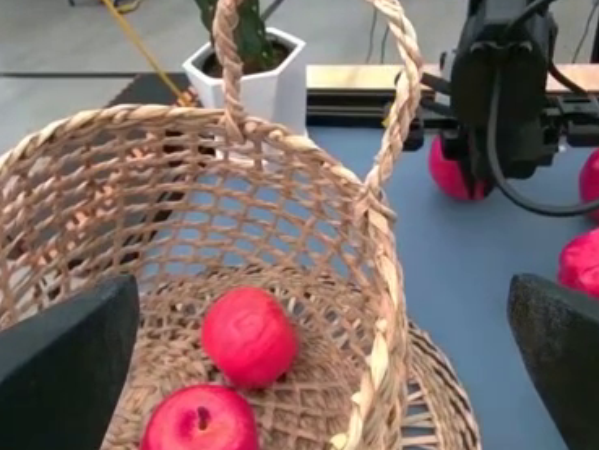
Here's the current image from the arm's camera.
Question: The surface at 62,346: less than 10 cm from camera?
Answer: yes

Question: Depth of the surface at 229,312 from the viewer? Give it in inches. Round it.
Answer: Estimated at 16 in.

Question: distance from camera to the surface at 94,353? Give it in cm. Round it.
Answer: Somewhere near 8 cm.

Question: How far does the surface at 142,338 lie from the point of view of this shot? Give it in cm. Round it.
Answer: Somewhere near 47 cm.

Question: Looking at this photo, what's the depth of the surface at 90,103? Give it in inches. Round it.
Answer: The camera is 112 in from the surface at 90,103.

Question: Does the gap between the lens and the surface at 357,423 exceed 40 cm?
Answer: no

